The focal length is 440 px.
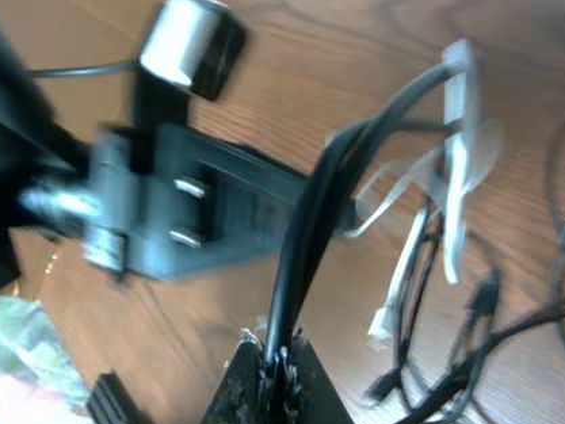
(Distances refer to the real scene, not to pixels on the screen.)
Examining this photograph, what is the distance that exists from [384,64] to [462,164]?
164 millimetres

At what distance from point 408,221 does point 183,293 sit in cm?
34.4

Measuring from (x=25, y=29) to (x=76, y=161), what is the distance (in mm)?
684

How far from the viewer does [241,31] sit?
22.5cm

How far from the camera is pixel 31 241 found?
34.96 inches

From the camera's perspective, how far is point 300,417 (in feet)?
0.199

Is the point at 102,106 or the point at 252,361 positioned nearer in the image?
the point at 252,361

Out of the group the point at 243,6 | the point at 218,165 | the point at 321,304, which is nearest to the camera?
the point at 218,165

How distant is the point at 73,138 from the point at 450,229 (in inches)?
13.08

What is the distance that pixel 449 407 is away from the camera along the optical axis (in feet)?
1.238

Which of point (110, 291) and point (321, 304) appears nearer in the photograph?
point (321, 304)

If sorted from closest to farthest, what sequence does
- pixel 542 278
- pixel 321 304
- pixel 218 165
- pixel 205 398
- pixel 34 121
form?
pixel 218 165
pixel 34 121
pixel 542 278
pixel 321 304
pixel 205 398

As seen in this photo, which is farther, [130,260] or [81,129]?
[81,129]

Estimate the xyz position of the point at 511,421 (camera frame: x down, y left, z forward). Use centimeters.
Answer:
(16.6, -18.0, 34.8)

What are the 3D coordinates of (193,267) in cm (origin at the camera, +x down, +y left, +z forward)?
(2.3, 3.7, 18.0)

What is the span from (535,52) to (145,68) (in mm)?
373

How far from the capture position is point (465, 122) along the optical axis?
437 mm

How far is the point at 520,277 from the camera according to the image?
0.371 meters

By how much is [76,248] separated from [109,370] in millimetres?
288

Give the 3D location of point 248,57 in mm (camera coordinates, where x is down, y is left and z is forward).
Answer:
(-239, 53, 681)

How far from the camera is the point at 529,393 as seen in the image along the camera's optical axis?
34.5cm

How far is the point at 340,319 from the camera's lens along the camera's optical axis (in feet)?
1.525

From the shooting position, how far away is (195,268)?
18.0 centimetres
